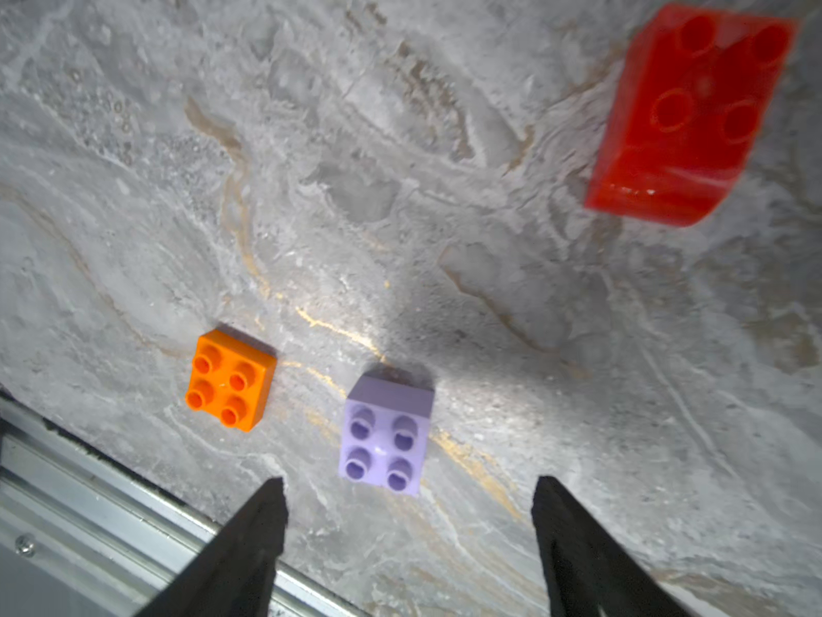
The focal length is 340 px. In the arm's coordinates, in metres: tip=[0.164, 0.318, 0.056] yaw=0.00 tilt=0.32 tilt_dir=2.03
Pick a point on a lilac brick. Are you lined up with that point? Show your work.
Lilac brick: at (389, 410)
Spot straight below the gripper: (428, 435)
Error right in the picture: about -0.015 m
Error up in the picture: about 0.008 m
Picture right, in the arm's axes = (cos(yaw), sin(yaw)) = (cos(0.00), sin(0.00)) = (1.000, 0.000)
Picture up, in the arm's axes = (-sin(yaw), cos(yaw)) = (0.000, 1.000)
Move = error right * picture right + error up * picture up = -0.015 * (1.000, 0.000) + 0.008 * (0.000, 1.000) = (-0.015, 0.008) m
Target = tip + move = (0.164, 0.318) + (-0.015, 0.008) = (0.149, 0.326) m
Length of the move = sqrt((-0.015)^2 + 0.008^2) = 0.017 m
Lined up (within 0.02 m)? 0.017 < 0.02, so yes
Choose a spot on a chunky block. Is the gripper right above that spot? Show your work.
Chunky block: at (231, 378)
Spot straight below the gripper: (428, 435)
Error right in the picture: about -0.082 m
Error up in the picture: about 0.012 m
Picture right, in the arm's axes = (cos(yaw), sin(yaw)) = (cos(0.00), sin(0.00)) = (1.000, 0.000)
Picture up, in the arm's axes = (-sin(yaw), cos(yaw)) = (0.000, 1.000)
Move = error right * picture right + error up * picture up = -0.082 * (1.000, 0.000) + 0.012 * (0.000, 1.000) = (-0.082, 0.012) m
Target = tip + move = (0.164, 0.318) + (-0.082, 0.012) = (0.082, 0.330) m
Length of the move = sqrt((-0.082)^2 + 0.012^2) = 0.083 m
Lined up (within 0.02 m)? 0.083 >= 0.02, so no
